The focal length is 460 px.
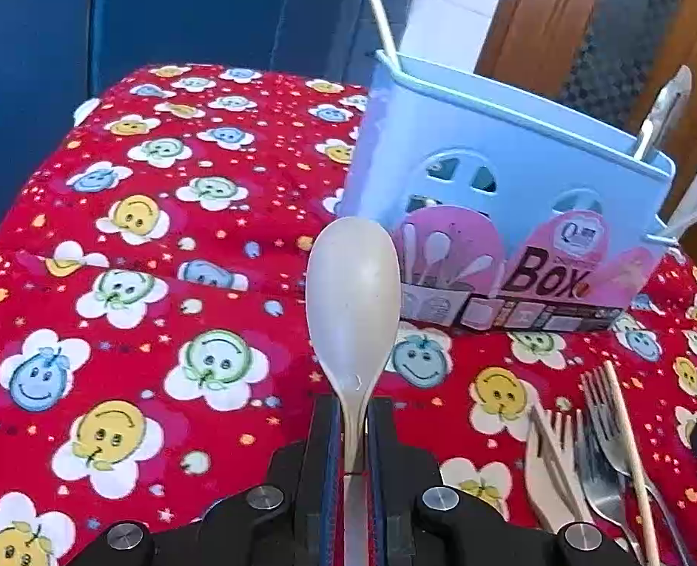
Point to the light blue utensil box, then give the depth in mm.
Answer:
[505, 199], 181 mm

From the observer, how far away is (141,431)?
0.469ft

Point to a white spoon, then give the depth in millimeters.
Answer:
(354, 295), 125 millimeters

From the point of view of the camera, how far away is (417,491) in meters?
0.083

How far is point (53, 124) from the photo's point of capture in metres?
0.524

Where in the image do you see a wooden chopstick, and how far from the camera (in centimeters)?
[635,464], 16.0 centimeters

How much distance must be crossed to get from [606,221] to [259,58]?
874 millimetres

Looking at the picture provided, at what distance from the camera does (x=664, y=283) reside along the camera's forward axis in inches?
12.52

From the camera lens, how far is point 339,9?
1.019 metres

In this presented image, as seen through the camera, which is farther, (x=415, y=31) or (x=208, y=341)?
(x=415, y=31)

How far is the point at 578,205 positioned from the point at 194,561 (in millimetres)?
195

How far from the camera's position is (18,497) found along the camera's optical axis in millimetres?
110

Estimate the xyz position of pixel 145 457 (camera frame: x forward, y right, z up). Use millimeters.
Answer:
(137, -69, -59)

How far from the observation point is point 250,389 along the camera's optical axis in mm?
168

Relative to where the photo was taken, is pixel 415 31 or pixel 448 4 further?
pixel 415 31

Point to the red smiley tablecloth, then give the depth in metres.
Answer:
(72, 317), 0.169 metres

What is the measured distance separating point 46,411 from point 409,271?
16.1 centimetres

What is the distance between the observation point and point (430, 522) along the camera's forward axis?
7.3 centimetres

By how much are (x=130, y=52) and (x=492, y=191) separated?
2.102 ft

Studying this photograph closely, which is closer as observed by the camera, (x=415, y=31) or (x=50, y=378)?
(x=50, y=378)

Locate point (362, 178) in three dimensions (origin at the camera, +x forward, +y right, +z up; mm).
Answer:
(194, 6, 45)
